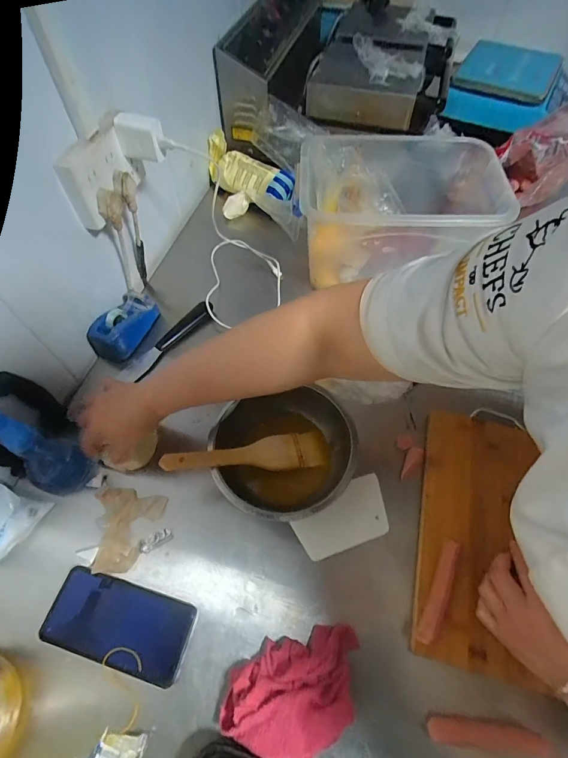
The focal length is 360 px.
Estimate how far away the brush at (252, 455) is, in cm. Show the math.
Edges: (160, 468), (328, 447)
True span parallel to the image plane ~ 21.5 cm
Span in the image = sqrt((328 - 160)**2 + (468 - 447)**2) = 169 px
Depth = focal length * true span / span in the image = 360 * 21.5 / 169 = 45.8 cm
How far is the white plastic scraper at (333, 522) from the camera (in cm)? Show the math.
Edges: (295, 535), (383, 500)
True span parallel to the image plane ~ 12.2 cm
Span in the image = sqrt((383 - 295)**2 + (535 - 500)**2) = 95 px
Depth = focal length * true span / span in the image = 360 * 12.2 / 95 = 46.2 cm
